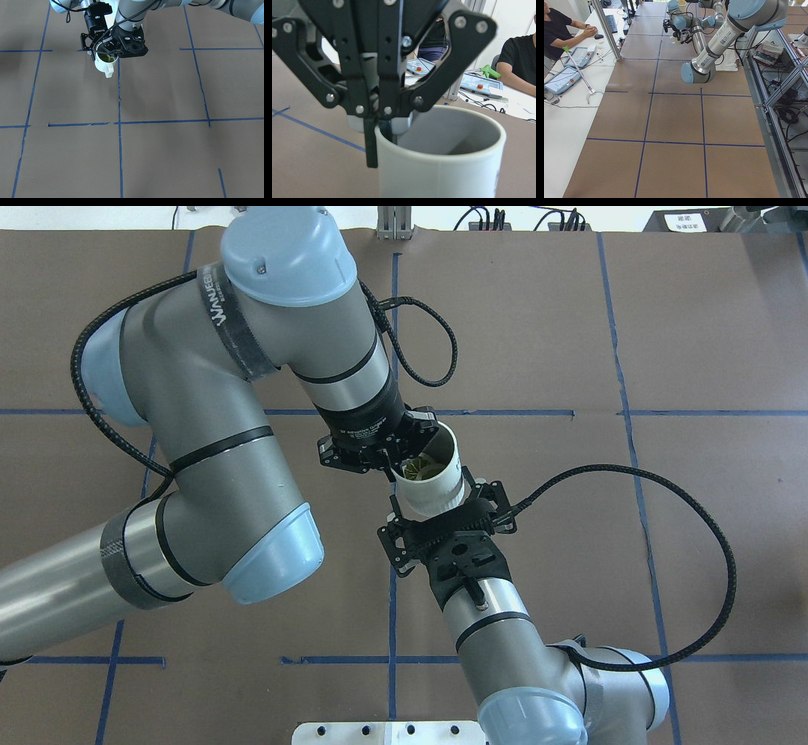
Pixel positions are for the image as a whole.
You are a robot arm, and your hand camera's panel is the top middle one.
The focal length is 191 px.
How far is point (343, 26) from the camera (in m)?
0.103
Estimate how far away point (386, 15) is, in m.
0.097
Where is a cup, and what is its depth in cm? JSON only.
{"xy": [437, 175], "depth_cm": 10.4}
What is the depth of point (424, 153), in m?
0.187
